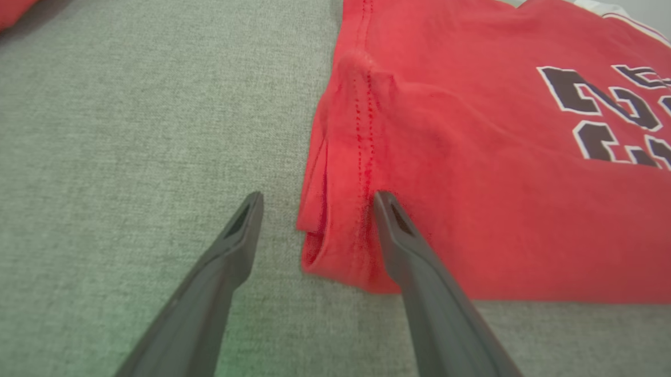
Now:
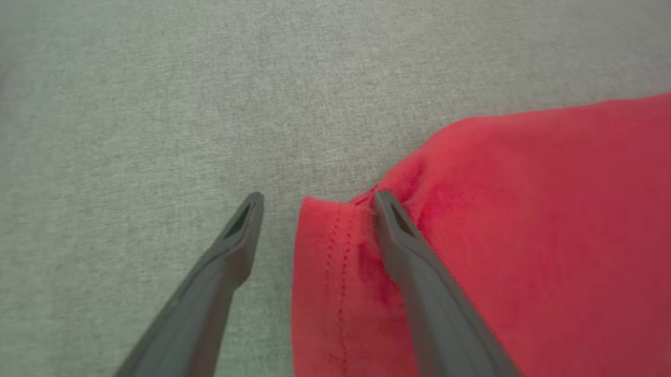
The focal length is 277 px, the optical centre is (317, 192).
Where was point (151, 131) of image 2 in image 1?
[241, 29]
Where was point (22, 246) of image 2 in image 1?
[111, 73]
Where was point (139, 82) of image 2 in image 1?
[235, 2]
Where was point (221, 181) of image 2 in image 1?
[293, 67]
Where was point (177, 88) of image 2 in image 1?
[264, 11]
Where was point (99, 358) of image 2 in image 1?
[163, 156]
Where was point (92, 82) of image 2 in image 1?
out of view
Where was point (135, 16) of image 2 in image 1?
out of view
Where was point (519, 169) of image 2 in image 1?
[523, 110]
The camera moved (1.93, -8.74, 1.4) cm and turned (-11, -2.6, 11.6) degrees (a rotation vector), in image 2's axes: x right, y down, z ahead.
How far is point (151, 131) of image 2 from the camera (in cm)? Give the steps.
In image 1: (241, 29)
Lens distortion: small
With the camera's turn undone = (241, 29) rotated by (11, 2.6, -11.6) degrees = (204, -28)
Parallax in y = -28 - 131 = -159 px
Pixels from centre = -28 - 192 = -220 px
Depth = (focal length * move down - pixels from centre * move ahead) / parallax = (277 * (-8.74) - (-220) * 1.4) / (-159) = (-2420.98 - (-308)) / (-159) = -2112.98 / (-159) = 13.3 cm
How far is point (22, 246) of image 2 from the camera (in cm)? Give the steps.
In image 1: (111, 73)
Lens distortion: too large to triangulate
Depth by eye ~ 11.4 cm
